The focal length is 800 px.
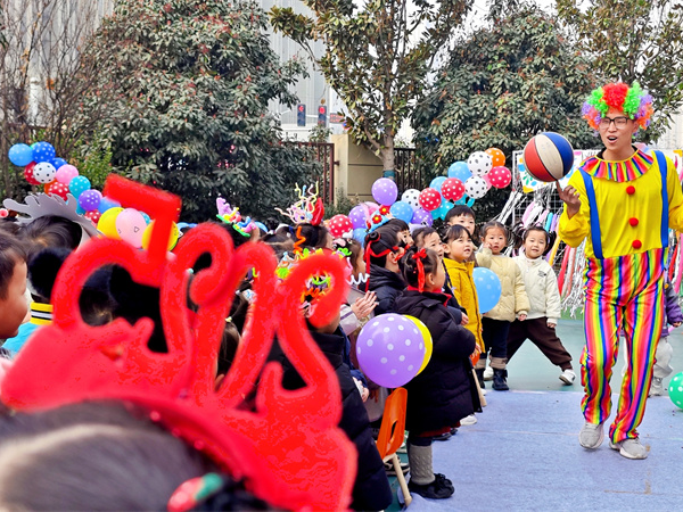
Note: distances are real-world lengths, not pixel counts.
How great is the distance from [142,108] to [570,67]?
22.1 feet

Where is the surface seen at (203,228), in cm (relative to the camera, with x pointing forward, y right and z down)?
(90, -15, -3)

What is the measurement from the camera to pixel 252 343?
864mm

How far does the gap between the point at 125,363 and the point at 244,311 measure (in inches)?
80.3

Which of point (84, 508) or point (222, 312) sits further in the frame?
point (222, 312)

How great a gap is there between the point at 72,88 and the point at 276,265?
8.68 metres

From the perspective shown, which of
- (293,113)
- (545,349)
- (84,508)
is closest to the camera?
(84,508)

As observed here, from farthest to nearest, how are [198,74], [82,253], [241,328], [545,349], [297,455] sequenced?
[198,74] > [545,349] > [241,328] > [82,253] > [297,455]

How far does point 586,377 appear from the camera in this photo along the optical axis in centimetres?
428

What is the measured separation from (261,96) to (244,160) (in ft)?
4.02

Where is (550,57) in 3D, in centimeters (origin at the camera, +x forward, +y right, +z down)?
(1279, 337, -320)

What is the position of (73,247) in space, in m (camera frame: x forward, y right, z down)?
(3.40, -1.12, -0.04)

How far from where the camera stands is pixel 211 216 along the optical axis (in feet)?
39.0

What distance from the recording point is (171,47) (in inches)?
459

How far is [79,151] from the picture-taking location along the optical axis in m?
9.61

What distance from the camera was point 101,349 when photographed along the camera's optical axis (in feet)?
2.78

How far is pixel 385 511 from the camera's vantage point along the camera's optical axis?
3614 mm

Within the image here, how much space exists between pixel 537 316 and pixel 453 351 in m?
2.51

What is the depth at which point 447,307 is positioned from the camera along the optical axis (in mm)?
4157

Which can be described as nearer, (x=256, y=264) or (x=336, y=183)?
(x=256, y=264)

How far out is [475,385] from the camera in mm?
4101

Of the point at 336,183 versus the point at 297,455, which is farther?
the point at 336,183

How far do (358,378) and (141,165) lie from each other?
331 inches
